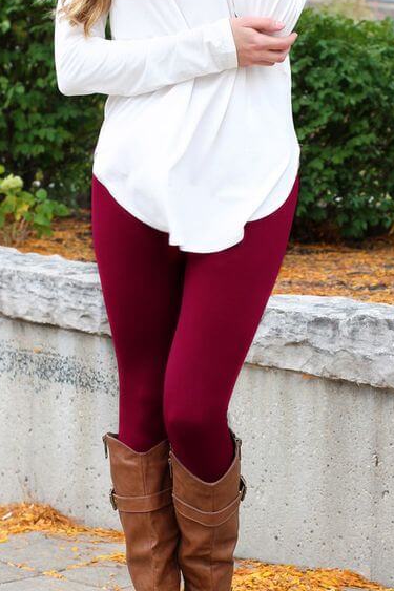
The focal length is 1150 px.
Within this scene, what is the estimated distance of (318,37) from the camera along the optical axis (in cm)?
672

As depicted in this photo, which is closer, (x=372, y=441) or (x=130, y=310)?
(x=130, y=310)

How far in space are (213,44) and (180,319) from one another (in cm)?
61

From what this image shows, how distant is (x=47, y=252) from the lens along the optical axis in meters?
6.22

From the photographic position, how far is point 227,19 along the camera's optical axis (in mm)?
2507

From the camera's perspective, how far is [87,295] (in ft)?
14.1

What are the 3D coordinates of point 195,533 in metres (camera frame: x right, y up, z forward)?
(0.00, -0.55, 2.69)

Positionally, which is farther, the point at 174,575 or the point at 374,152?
the point at 374,152

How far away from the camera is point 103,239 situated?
264 cm

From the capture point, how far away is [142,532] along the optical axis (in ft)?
8.99

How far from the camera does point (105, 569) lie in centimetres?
384

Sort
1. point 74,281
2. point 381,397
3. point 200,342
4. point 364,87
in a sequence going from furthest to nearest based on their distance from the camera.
point 364,87 → point 74,281 → point 381,397 → point 200,342

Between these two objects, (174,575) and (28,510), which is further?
(28,510)

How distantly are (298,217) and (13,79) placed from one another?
1872mm

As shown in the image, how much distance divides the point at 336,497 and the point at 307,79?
3324mm

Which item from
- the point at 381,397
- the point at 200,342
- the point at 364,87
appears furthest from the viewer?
the point at 364,87

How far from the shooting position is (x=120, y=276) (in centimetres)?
263

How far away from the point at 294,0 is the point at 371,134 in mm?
3987

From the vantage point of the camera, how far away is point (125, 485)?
2.76 m

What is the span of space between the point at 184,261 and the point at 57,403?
77.4 inches

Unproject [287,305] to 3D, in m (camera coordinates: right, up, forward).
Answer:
(0.29, -0.03, 3.71)

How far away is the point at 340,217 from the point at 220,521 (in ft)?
13.4

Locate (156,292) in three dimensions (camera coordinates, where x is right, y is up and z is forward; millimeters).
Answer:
(-94, 7, 2635)
